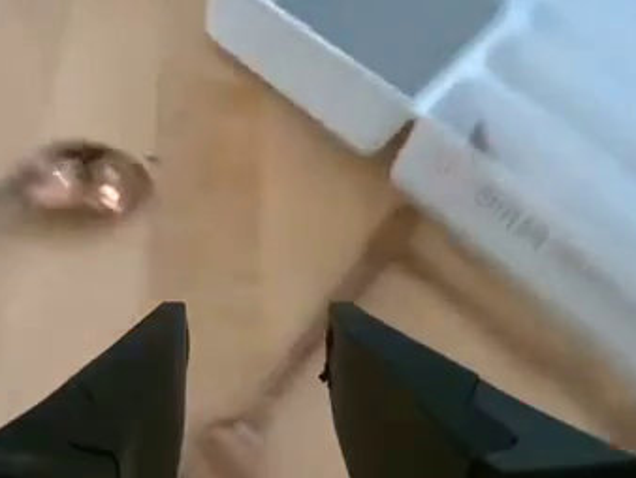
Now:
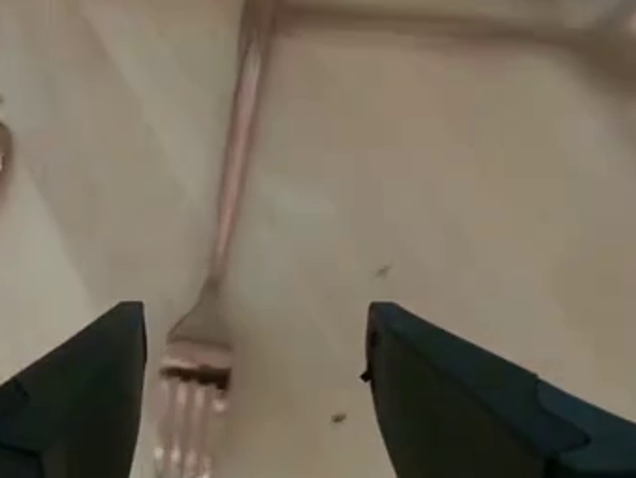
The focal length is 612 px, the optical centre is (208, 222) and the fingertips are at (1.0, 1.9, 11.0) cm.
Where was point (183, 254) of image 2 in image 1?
[244, 369]
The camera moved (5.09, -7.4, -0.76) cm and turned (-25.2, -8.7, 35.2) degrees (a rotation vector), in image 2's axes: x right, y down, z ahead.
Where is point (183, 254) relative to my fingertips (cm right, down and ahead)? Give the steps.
In image 1: (244, 369)
Lens distortion: small
Corrected for the turn = (244, 369) rotated by (25.2, 8.7, -35.2) degrees = (333, 33)
Disparity in y = 33 - 254 = -221 px
Pixels from centre = 33 - 222 = -189 px
Depth = (focal length · move down - pixels from centre · move ahead) / disparity = (612 · (-7.4) - (-189) · (-0.76)) / (-221) = (-4528.8 - 143.64) / (-221) = -4672.44 / (-221) = 21.1 cm
Right of the camera = (x - centre x) · depth / focal length = (183 - 208) · 21.1 / 612 = -0.9 cm
Down from the camera = (y - centre y) · depth / focal length = (254 - 222) · 21.1 / 612 = 1.1 cm
Offset = (right, down, depth) - fingertips = (-0.9, 1.1, 21.1) - (1.0, 1.9, 11.0) = (-1.9, -0.8, 10.1) cm
Between the fingers? no
